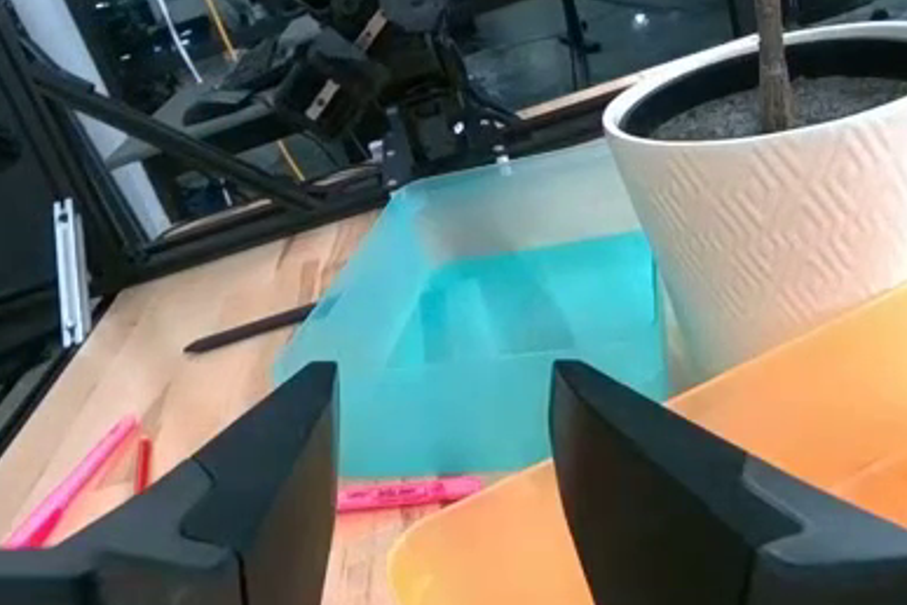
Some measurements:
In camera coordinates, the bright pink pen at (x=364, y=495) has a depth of 37.0 cm.
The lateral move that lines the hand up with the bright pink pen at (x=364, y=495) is 2.0 cm to the left.
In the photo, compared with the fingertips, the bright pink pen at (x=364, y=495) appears lower.
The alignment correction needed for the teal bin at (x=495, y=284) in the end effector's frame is 6.7 cm to the right and 14.7 cm down.
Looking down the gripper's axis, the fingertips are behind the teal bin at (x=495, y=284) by 39.6 cm.
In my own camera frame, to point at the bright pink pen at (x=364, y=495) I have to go down.
